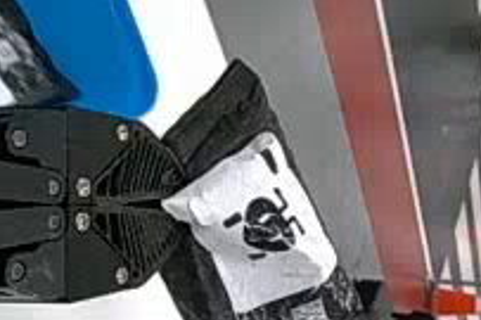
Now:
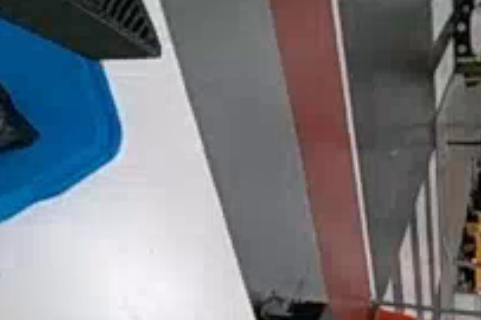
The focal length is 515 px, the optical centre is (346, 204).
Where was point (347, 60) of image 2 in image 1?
[390, 37]
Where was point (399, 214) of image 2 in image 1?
[452, 193]
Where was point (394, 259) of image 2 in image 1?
[450, 238]
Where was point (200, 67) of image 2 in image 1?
[243, 52]
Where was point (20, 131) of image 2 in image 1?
[60, 87]
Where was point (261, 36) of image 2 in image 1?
[302, 18]
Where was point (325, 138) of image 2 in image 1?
[372, 118]
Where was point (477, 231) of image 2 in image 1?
out of view
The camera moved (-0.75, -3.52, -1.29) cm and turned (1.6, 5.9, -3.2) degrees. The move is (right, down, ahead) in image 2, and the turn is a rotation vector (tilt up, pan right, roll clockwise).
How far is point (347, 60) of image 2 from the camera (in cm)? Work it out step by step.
Match in image 1: (390, 37)
Lens distortion: small
Corrected for the turn = (390, 37) rotated by (-1.6, -5.9, 3.2) degrees = (345, 55)
Disparity in y = 55 - 60 = -5 px, too small to triangulate
Depth: about 358.9 cm
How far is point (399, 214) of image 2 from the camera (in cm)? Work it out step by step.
Match in image 1: (452, 193)
Lens distortion: small
Corrected for the turn = (452, 193) rotated by (-1.6, -5.9, 3.2) degrees = (398, 212)
Disparity in y = 212 - 214 = -2 px, too small to triangulate
Depth: about 520.6 cm
